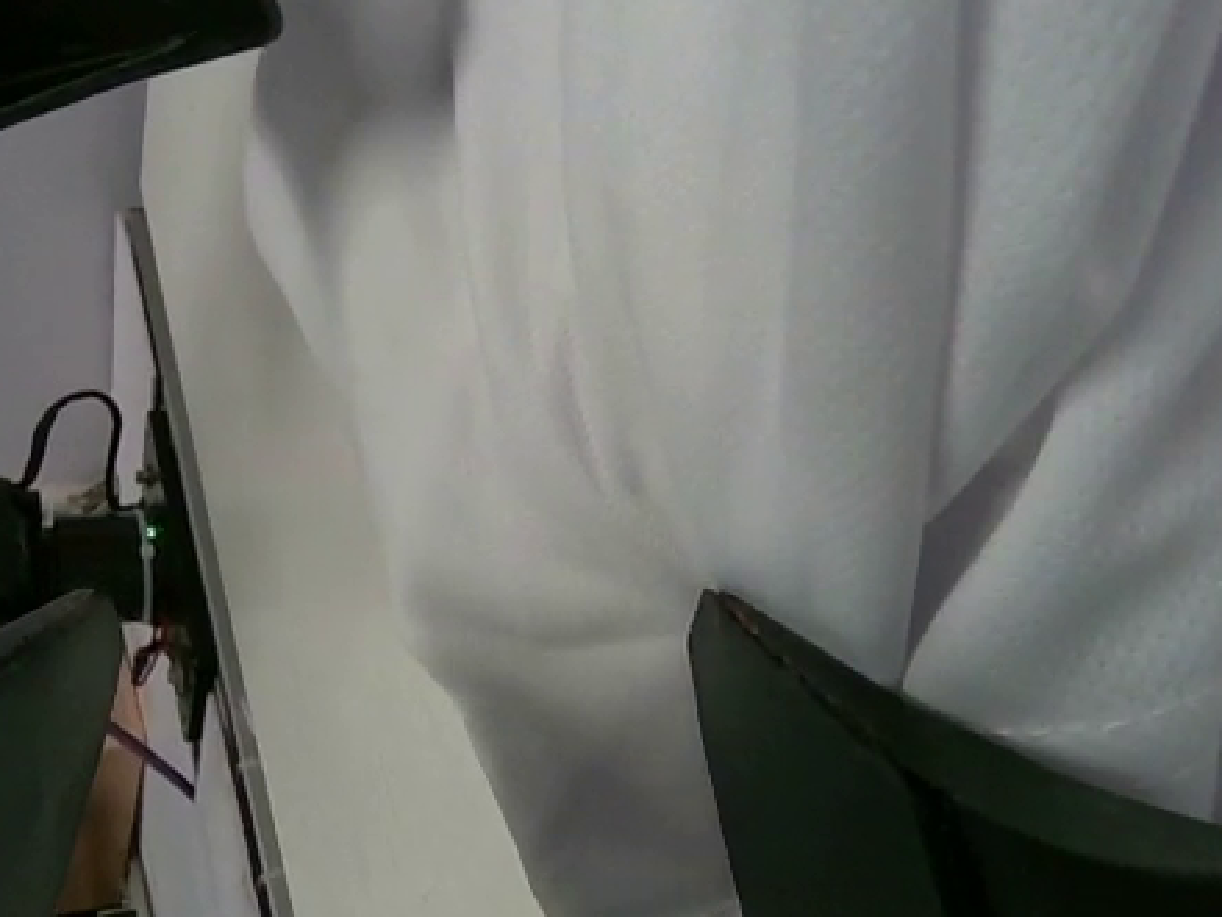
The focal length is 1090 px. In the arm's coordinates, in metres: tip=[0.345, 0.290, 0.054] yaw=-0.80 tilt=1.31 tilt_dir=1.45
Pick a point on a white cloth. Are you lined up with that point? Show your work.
White cloth: at (781, 207)
Where the gripper would land if lowered vertically: (553, 607)
Offset right in the picture ≈ 0.054 m
Offset up in the picture ≈ 0.046 m
Picture right, in the arm's axes = (cos(yaw), sin(yaw)) = (cos(-0.80), sin(-0.80)) = (0.697, -0.717)
Picture up, in the arm's axes = (-sin(yaw), cos(yaw)) = (0.717, 0.697)
Move = offset right × picture right + offset up × picture up = 0.054 × (0.697, -0.717) + 0.046 × (0.717, 0.697) = (0.071, -0.007) m
Target = tip + move = (0.345, 0.290) + (0.071, -0.007) = (0.416, 0.283) m
Length of the move = √(0.071² + (-0.007)²) = 0.071 m
Lined up (within 0.02 m)? 0.071 ≥ 0.02, so no
